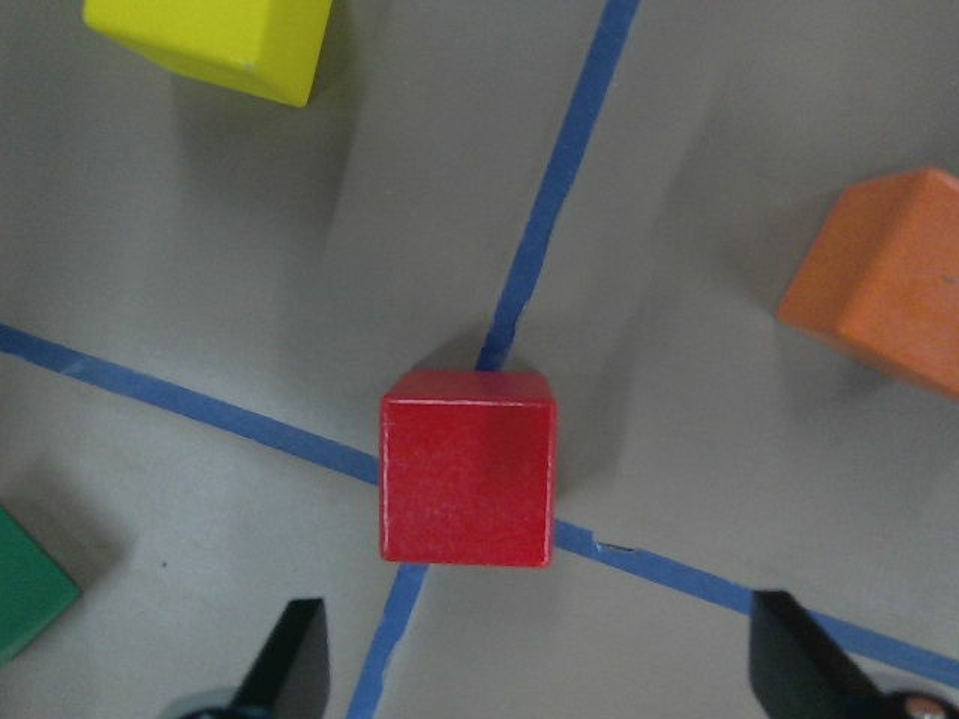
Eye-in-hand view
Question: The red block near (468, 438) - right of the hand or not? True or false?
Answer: False.

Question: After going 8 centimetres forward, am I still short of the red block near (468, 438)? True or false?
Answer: False.

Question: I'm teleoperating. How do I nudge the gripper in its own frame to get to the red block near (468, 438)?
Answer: 1.6 centimetres to the left; 3.4 centimetres up; 3.4 centimetres forward.

